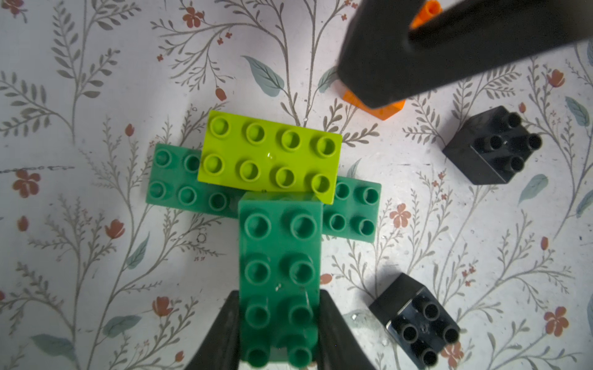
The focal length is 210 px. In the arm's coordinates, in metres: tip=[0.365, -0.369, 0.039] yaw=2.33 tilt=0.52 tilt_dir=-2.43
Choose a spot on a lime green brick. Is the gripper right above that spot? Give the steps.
Lime green brick: at (269, 157)
Spot straight below the gripper: (282, 299)
Gap right in the picture: about -0.005 m
Gap up in the picture: about 0.061 m
Picture right, in the arm's axes = (cos(yaw), sin(yaw)) = (cos(2.33), sin(2.33)) = (-0.688, 0.725)
Picture up, in the arm's axes = (-sin(yaw), cos(yaw)) = (-0.725, -0.688)
Move = gap right * picture right + gap up * picture up = -0.005 * (-0.688, 0.725) + 0.061 * (-0.725, -0.688) = (-0.041, -0.046) m
New position = tip + move = (0.365, -0.369) + (-0.041, -0.046) = (0.324, -0.415) m
Distance to move = sqrt((-0.041)^2 + (-0.046)^2) = 0.062 m
Lined up (within 0.02 m)? 0.062 >= 0.02, so no
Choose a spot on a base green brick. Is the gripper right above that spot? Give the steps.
Base green brick: at (179, 185)
Spot straight below the gripper: (282, 299)
Gap right in the picture: about -0.057 m
Gap up in the picture: about 0.050 m
Picture right, in the arm's axes = (cos(yaw), sin(yaw)) = (cos(2.33), sin(2.33)) = (-0.688, 0.725)
Picture up, in the arm's axes = (-sin(yaw), cos(yaw)) = (-0.725, -0.688)
Move = gap right * picture right + gap up * picture up = -0.057 * (-0.688, 0.725) + 0.050 * (-0.725, -0.688) = (0.003, -0.076) m
New position = tip + move = (0.365, -0.369) + (0.003, -0.076) = (0.368, -0.445) m
Distance to move = sqrt(0.003^2 + (-0.076)^2) = 0.076 m
Lined up (within 0.02 m)? 0.076 >= 0.02, so no
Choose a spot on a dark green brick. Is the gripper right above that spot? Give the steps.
Dark green brick: at (279, 250)
Spot straight below the gripper: (282, 299)
Gap right in the picture: about -0.001 m
Gap up in the picture: about 0.026 m
Picture right, in the arm's axes = (cos(yaw), sin(yaw)) = (cos(2.33), sin(2.33)) = (-0.688, 0.725)
Picture up, in the arm's axes = (-sin(yaw), cos(yaw)) = (-0.725, -0.688)
Move = gap right * picture right + gap up * picture up = -0.001 * (-0.688, 0.725) + 0.026 * (-0.725, -0.688) = (-0.018, -0.019) m
New position = tip + move = (0.365, -0.369) + (-0.018, -0.019) = (0.347, -0.388) m
Distance to move = sqrt((-0.018)^2 + (-0.019)^2) = 0.026 m
Lined up (within 0.02 m)? 0.026 >= 0.02, so no
